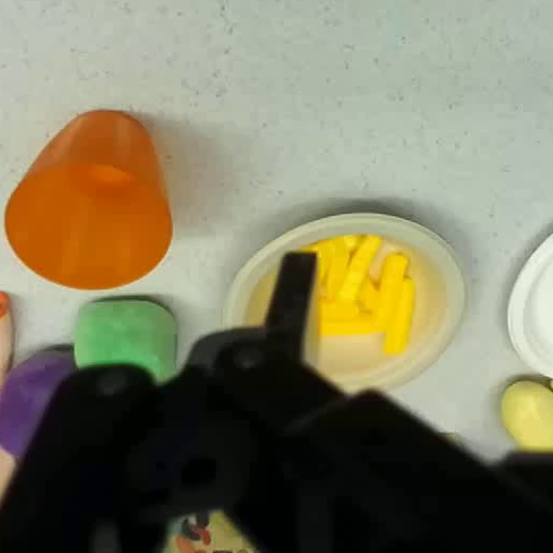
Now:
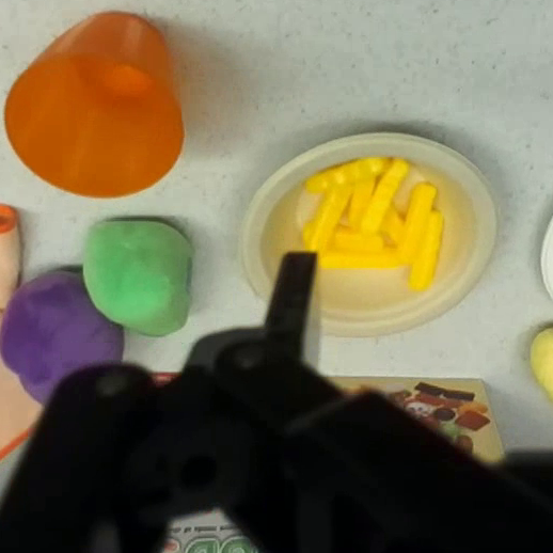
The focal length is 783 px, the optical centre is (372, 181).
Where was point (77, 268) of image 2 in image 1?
[67, 347]
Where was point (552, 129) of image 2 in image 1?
[513, 199]
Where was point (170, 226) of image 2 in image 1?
[156, 304]
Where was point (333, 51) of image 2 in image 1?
[308, 137]
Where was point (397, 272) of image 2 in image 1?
[373, 337]
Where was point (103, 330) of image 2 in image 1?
hidden
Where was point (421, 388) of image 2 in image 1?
hidden
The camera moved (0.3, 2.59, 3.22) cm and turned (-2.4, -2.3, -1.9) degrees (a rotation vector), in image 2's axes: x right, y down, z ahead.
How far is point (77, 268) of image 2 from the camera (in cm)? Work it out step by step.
Match in image 1: (67, 347)
Lens distortion: small
With the camera's turn undone = (67, 347) rotated by (2.4, 2.3, 1.9) degrees = (100, 301)
Shift in y = 301 - 268 = 33 px
Pixels from centre = 301 - 181 = 120 px
Depth = (focal length * move down - pixels from centre * move ahead) / shift = (783 * 2.59 - 120 * 3.22) / 33 = (2027.97 - 386.4) / 33 = 1641.57 / 33 = 49.7 cm
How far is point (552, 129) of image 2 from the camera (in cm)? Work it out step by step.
Match in image 1: (513, 199)
Lens distortion: small
With the camera's turn undone = (513, 199) rotated by (2.4, 2.3, 1.9) degrees = (546, 171)
Shift in y = 171 - 129 = 42 px
Pixels from centre = 171 - 181 = -10 px
Depth = (focal length * move down - pixels from centre * move ahead) / shift = (783 * 2.59 - (-10) * 3.22) / 42 = (2027.97 - (-32.2)) / 42 = 2060.17 / 42 = 49.1 cm
